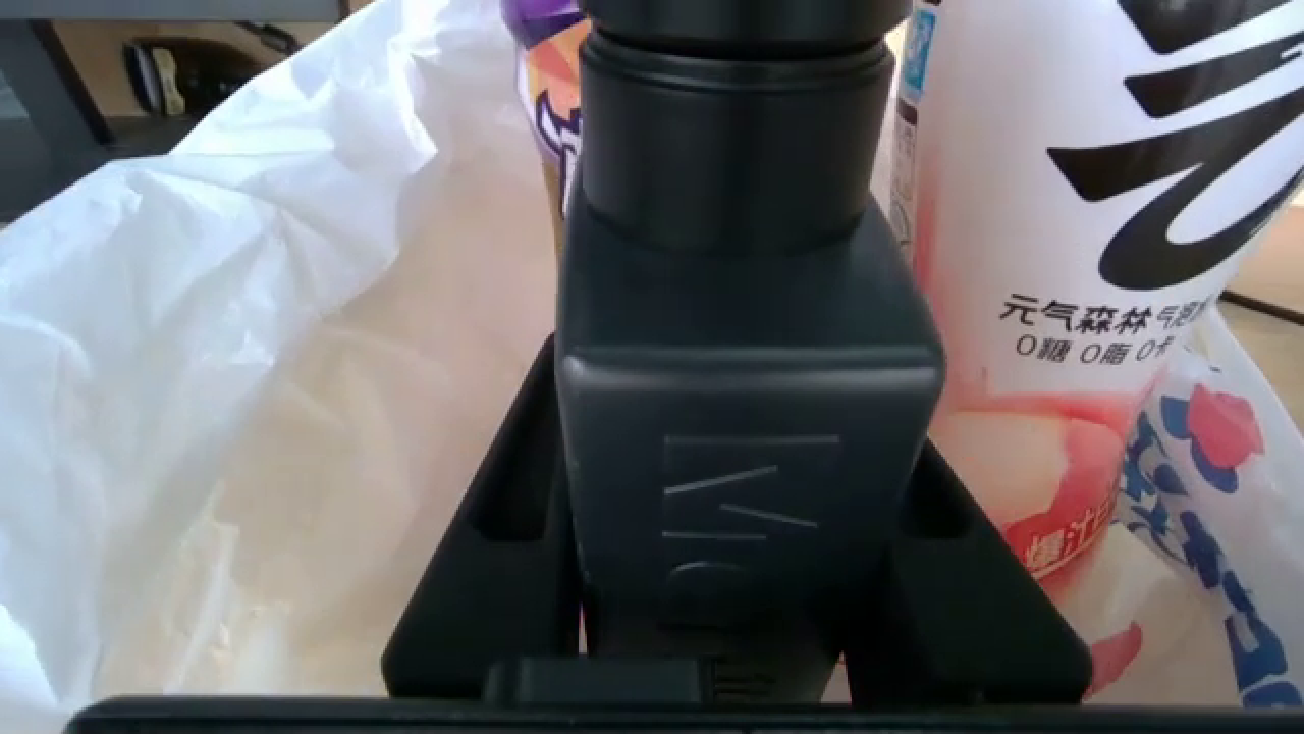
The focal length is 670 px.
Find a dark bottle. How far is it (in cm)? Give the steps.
Position in the image: (748, 347)
Opposite edges: (557, 350), (940, 350)
Apparent size = 940 - 557 = 383 px
Real size ≈ 3.4 cm
Depth = focal length * real size / apparent size = 670 * 3.4 / 383 = 5.9 cm
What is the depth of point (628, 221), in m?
0.065
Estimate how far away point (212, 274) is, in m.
0.117
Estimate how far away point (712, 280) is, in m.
0.062
